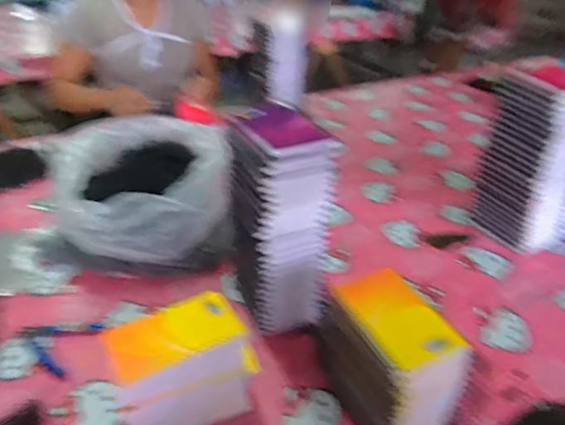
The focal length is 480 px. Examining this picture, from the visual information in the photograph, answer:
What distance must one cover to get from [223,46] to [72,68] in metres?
1.241

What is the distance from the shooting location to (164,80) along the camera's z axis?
1388mm

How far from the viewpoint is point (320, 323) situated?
645 mm

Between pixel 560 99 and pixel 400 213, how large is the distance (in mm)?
379

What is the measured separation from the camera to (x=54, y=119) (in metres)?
2.190

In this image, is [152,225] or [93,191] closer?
[152,225]

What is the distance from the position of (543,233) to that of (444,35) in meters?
1.787

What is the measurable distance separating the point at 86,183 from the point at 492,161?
73.1 centimetres

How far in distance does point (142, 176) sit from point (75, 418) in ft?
1.379

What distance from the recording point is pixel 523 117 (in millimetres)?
820

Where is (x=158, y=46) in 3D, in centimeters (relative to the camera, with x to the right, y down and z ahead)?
(-35.4, -47.2, 136.1)

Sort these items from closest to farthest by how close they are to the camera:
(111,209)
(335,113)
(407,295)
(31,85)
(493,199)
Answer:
(407,295), (111,209), (493,199), (335,113), (31,85)

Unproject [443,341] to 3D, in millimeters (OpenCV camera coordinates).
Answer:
(165, 132, 487)

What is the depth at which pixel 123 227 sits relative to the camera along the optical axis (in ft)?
2.354

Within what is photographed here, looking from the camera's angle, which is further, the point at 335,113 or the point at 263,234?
the point at 335,113

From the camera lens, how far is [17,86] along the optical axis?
6.900ft

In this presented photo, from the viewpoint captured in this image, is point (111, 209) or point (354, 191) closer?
point (111, 209)

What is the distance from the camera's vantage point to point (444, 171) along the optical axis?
1.132m

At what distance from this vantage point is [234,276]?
75.7cm

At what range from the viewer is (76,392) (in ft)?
1.917

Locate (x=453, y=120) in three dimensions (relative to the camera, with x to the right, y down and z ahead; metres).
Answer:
(0.483, -0.259, 1.346)

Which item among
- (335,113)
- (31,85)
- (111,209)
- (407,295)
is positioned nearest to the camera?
(407,295)

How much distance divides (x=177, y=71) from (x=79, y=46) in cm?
30.3
